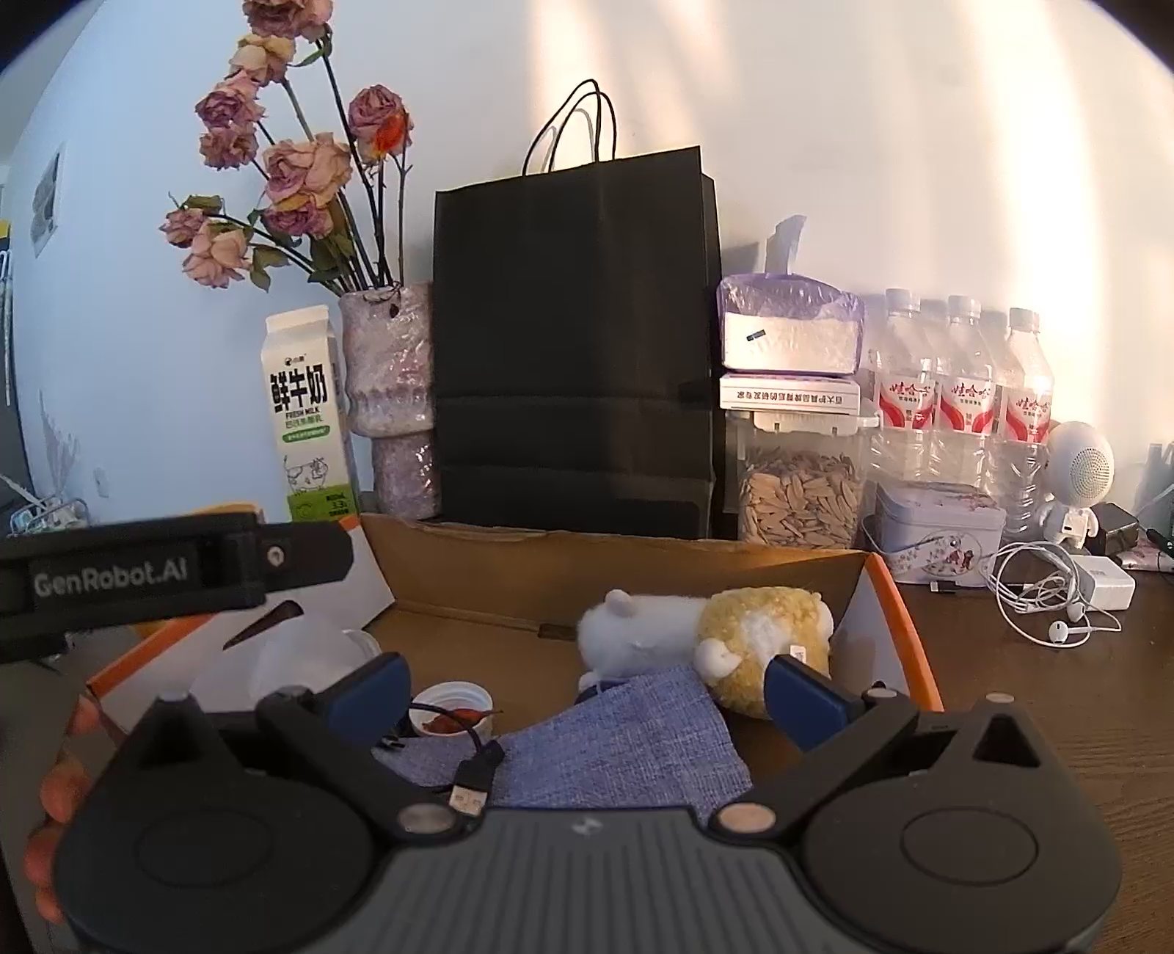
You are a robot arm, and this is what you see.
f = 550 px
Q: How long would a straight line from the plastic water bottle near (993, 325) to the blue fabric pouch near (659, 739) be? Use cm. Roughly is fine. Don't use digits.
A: forty-seven centimetres
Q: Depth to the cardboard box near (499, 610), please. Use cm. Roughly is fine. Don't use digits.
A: thirty-four centimetres
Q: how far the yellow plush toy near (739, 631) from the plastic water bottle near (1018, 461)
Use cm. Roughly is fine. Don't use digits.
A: forty centimetres
